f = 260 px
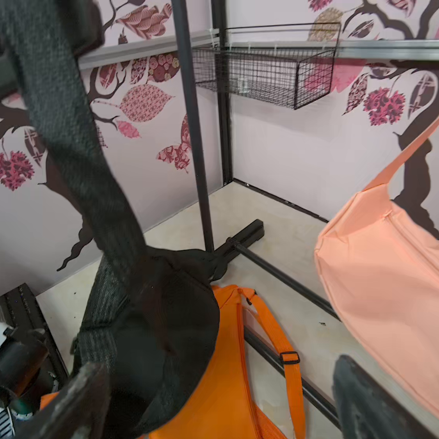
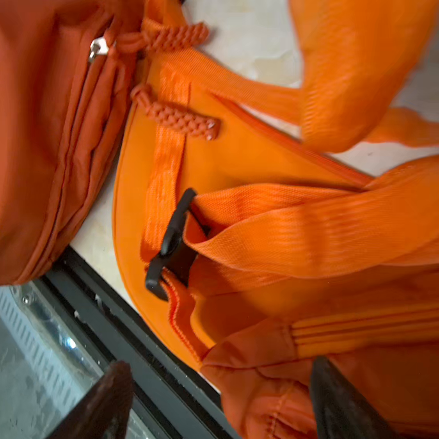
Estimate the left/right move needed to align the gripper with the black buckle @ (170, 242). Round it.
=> Left: 3 cm.
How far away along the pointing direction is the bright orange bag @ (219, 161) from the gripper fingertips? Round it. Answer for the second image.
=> 14 cm.
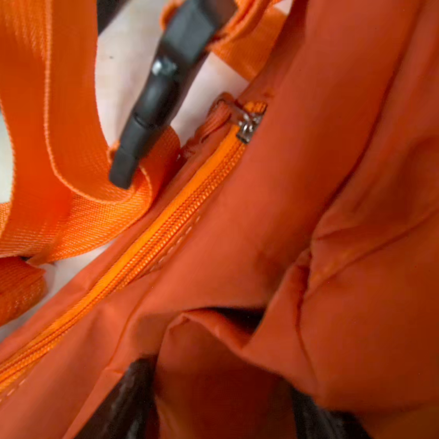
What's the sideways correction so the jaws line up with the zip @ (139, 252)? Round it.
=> Left: 4 cm.
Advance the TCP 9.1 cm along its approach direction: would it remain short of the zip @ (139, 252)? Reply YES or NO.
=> NO.
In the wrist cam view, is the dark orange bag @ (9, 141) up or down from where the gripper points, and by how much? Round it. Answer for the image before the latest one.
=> Up: 5 cm.
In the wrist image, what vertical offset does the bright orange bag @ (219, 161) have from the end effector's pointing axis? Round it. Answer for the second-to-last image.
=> Up: 4 cm.
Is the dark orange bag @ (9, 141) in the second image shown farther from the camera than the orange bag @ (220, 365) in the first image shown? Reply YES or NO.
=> NO.
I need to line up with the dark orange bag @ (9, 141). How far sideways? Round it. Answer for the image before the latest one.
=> Left: 16 cm.
